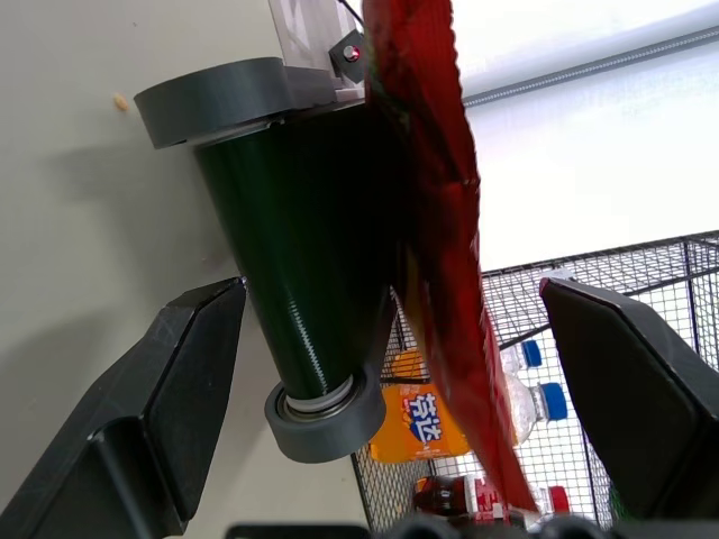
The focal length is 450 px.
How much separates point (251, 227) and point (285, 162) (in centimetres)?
1.9

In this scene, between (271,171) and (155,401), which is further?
(271,171)

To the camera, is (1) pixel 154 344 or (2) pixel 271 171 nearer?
(1) pixel 154 344

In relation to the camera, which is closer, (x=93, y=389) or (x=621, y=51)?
(x=93, y=389)

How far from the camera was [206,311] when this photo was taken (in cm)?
8.3

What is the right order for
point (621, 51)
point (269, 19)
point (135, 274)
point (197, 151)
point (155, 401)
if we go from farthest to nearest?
point (621, 51) → point (269, 19) → point (135, 274) → point (197, 151) → point (155, 401)

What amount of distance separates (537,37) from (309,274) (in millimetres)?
802

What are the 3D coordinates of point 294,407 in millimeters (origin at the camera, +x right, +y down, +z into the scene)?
(-19, 41, 134)

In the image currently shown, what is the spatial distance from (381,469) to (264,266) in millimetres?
345

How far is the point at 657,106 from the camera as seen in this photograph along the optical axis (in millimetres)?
712

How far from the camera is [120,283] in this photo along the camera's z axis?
0.484 ft

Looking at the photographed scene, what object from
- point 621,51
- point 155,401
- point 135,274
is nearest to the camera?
point 155,401

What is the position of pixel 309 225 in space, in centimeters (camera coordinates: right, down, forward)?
(-1.4, -1.3, 12.2)

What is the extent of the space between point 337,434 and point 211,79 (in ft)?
0.331

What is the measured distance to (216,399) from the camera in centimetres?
8.5

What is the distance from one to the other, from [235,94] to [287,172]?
0.89 inches

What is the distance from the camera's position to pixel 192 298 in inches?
3.46

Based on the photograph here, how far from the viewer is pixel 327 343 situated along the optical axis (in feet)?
0.433

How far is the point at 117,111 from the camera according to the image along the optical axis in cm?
15.4

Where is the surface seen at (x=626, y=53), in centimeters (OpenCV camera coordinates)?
(44.2, -36.2, 72.4)

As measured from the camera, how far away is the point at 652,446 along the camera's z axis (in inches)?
2.69

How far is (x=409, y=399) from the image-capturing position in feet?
1.155

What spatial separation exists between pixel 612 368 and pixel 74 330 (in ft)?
0.449
